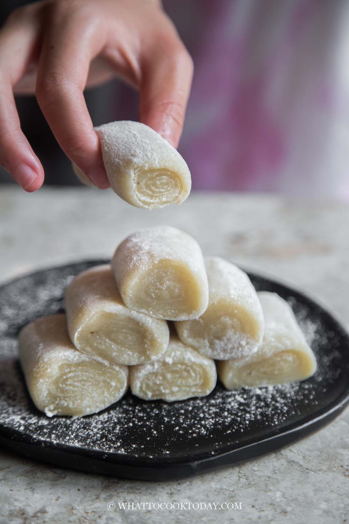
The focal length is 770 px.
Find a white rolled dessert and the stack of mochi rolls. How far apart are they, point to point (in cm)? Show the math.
White rolled dessert: at (141, 165), depth ≈ 27.6 cm
Stack of mochi rolls: at (146, 339), depth ≈ 29.9 cm
Offset in the image plane ≈ 6.4 cm
Depth offset = 29.9 - 27.6 = 2.3 cm
Straight-line distance = √(offset in the image plane² + depth offset²) = √(6.4² + 2.3²) = 6.8 cm
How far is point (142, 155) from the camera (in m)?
0.277
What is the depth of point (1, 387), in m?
0.314
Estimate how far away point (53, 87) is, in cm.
28.8
